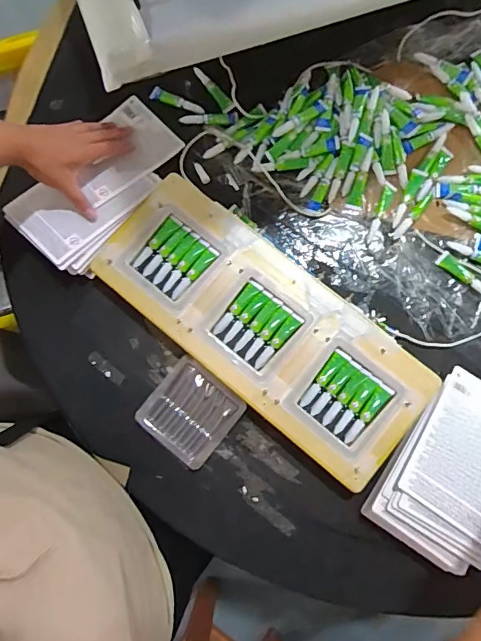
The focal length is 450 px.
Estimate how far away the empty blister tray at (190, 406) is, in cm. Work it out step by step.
Opposite edges: (219, 381), (164, 447)
True span ~ 10.8 cm
Span in pixels = sqrt((219 - 164)**2 + (447 - 381)**2) = 86 px
Distance = focal length * true span / span in pixels = 450 * 10.8 / 86 = 56.5 cm
